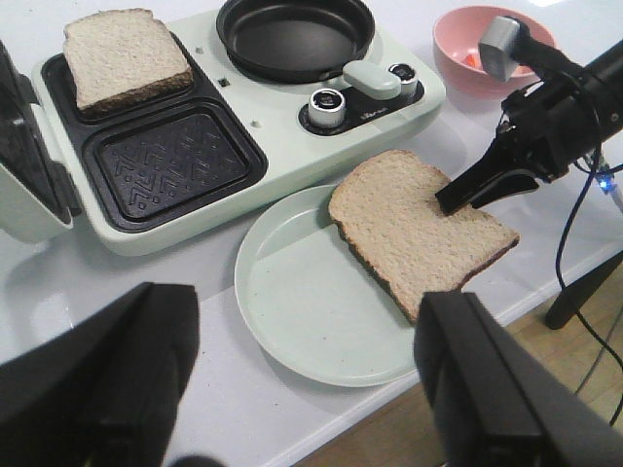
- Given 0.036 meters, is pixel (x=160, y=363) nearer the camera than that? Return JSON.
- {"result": false}
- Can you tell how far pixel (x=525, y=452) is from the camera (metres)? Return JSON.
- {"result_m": 0.069}
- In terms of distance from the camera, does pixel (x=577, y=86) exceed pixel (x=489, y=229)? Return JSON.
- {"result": false}
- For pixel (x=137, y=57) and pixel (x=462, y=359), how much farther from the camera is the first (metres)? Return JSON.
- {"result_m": 0.387}
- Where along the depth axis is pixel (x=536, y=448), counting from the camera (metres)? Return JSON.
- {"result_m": 0.069}
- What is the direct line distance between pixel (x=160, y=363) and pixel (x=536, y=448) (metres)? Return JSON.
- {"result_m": 0.062}
